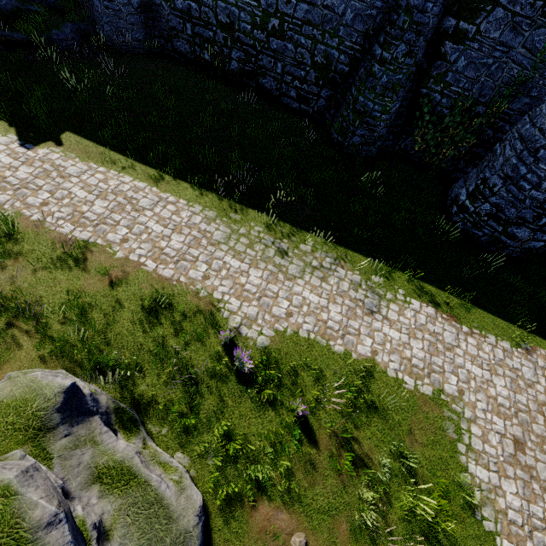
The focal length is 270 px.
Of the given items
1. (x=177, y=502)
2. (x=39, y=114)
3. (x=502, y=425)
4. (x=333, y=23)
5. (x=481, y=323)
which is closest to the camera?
(x=177, y=502)

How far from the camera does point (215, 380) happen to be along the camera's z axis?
6.85 metres

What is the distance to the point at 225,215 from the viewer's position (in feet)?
32.0

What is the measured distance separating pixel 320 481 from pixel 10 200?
11.6 meters

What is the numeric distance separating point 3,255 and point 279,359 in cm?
769

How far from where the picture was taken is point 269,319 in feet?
26.3

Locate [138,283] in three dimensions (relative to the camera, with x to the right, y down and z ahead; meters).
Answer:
(-3.82, 0.30, 7.77)

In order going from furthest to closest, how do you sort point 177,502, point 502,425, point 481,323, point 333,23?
point 333,23 > point 481,323 > point 502,425 > point 177,502

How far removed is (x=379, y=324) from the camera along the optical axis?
8750mm

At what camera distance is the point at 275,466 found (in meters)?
6.20

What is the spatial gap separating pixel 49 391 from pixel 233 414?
146 inches

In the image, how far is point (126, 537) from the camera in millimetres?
4219

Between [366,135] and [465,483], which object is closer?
[465,483]

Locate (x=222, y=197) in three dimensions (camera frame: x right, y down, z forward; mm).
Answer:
(-1906, -2835, 10250)

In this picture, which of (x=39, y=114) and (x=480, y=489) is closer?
(x=480, y=489)

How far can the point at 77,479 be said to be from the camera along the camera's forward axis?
430 centimetres

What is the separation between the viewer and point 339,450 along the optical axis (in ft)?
21.7

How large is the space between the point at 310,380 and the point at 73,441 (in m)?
5.17

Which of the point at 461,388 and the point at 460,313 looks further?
the point at 460,313

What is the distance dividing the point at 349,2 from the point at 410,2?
2.45 metres

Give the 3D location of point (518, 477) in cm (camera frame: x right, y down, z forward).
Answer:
(644, 536, 717)

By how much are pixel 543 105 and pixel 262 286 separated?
12.4 m

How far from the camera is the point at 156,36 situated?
47.4 feet
